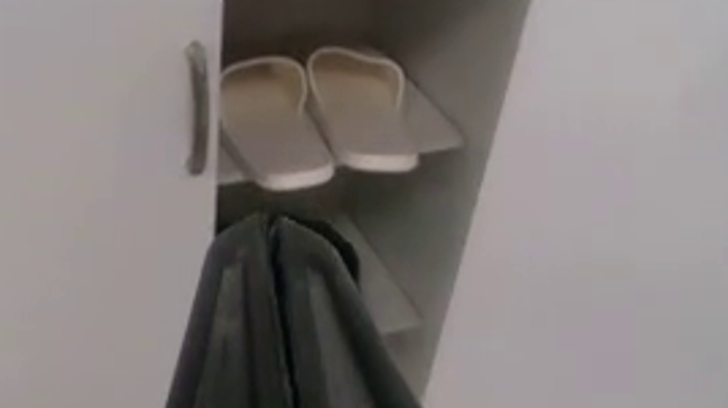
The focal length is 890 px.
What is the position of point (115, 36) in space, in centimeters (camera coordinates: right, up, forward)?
(-14.6, 9.8, 52.1)

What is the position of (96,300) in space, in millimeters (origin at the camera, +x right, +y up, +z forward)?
(-193, -69, 629)

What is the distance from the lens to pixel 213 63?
1.845ft

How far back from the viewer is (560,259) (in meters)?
0.765

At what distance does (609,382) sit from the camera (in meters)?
0.826

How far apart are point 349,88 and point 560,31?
0.192 m

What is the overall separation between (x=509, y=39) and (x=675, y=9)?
10.9cm

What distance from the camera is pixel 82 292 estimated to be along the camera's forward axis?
2.034 ft

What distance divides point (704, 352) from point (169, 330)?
0.426 m

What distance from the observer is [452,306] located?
821 millimetres

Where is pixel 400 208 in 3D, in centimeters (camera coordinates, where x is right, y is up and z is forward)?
(3.1, -0.5, 91.0)

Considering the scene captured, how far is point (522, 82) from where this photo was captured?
2.254 ft

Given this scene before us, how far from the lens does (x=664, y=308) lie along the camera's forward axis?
0.768m

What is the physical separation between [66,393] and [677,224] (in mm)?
477

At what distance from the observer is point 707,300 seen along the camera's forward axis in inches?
29.51

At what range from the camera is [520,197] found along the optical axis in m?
0.741
